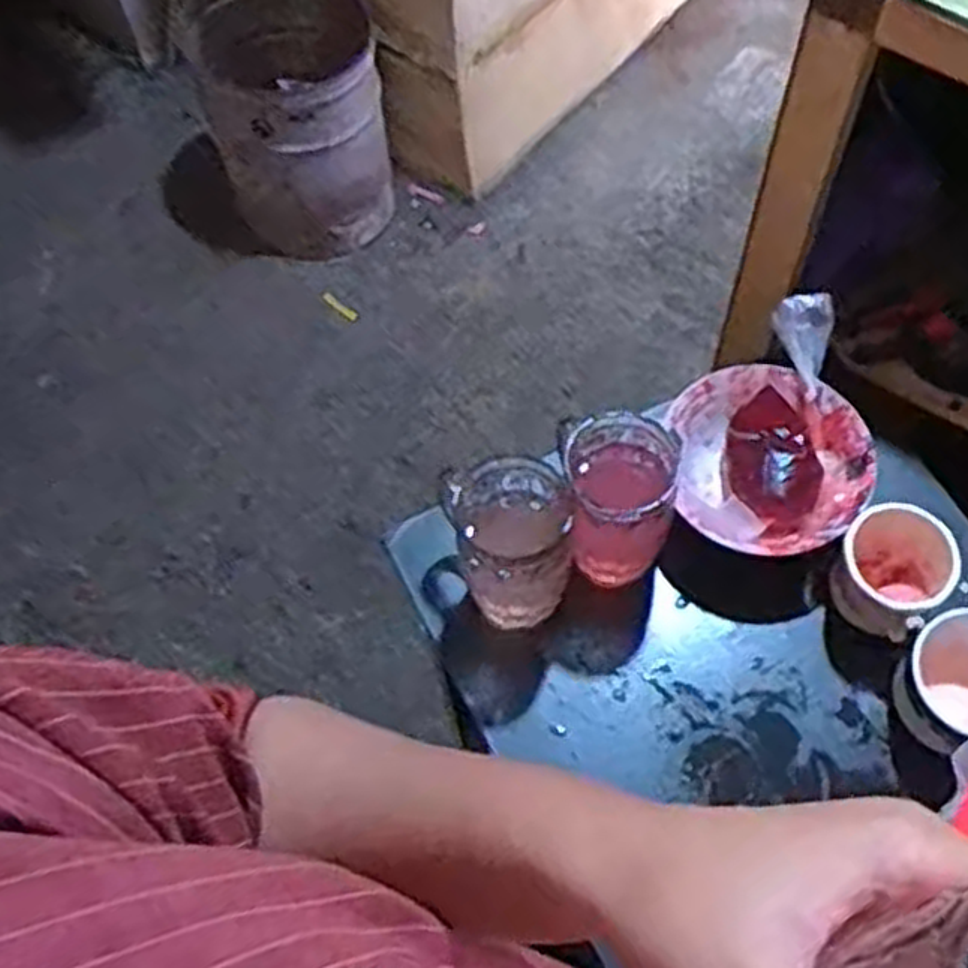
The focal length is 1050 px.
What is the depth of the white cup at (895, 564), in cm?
73.4
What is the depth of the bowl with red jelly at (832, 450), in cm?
77.3
